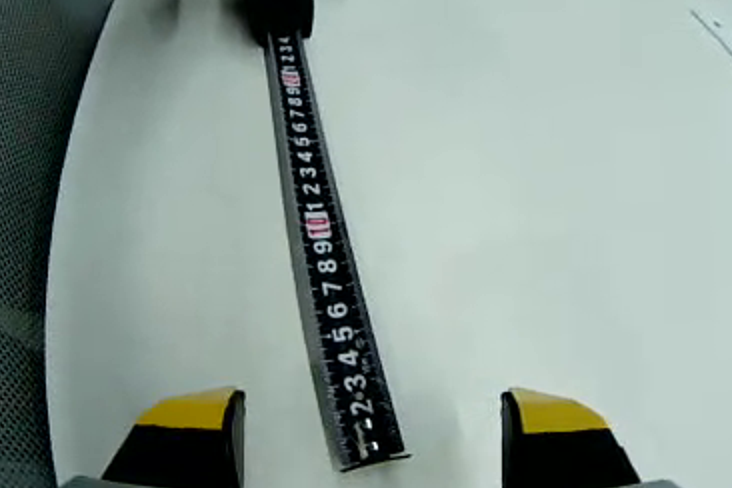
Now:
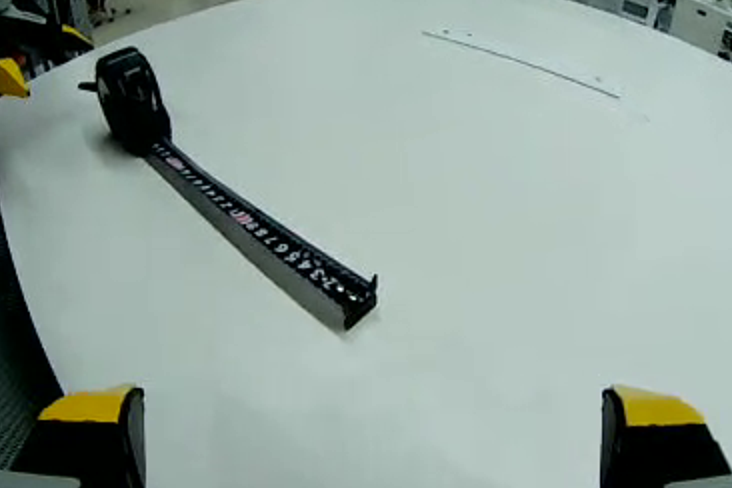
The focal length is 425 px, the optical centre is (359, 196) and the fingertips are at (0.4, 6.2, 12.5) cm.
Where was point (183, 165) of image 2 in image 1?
[298, 84]
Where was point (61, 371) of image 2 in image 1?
[52, 311]
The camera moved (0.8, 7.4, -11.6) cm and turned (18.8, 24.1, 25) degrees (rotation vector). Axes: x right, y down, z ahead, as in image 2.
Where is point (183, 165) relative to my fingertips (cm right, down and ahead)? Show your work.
In image 1: (298, 84)
Lens distortion: small
Corrected for the turn = (298, 84) rotated by (-18.8, -24.1, -25) degrees = (80, 302)
Disparity in y = 302 - 165 = 137 px
Pixels from centre = 302 - 196 = 106 px
Depth = (focal length * move down - pixels from centre * move ahead) / disparity = (425 * 7.4 - 106 * (-11.6)) / 137 = (3145 - (-1229.6)) / 137 = 4374.6 / 137 = 31.9 cm
Right of the camera ≈ -14.1 cm
Down from the camera ≈ -2.5 cm
Offset = (right, down, depth) - fingertips = (-14.1, -2.5, 31.9) - (0.4, 6.2, 12.5) = (-14.5, -8.7, 19.4) cm
Would closing now pinch that exact spot? no
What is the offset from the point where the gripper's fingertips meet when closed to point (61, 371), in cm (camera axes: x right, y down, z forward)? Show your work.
In image 1: (52, 311)
Lens distortion: too large to triangulate
Estimated depth ≈ 18.0 cm
Right of the camera ≈ -16.7 cm
Down from the camera ≈ 9.8 cm
Offset = (right, down, depth) - fingertips = (-16.7, 9.8, 18.0) - (0.4, 6.2, 12.5) = (-17.1, 3.6, 5.5) cm
Would closing now pinch that exact spot? no
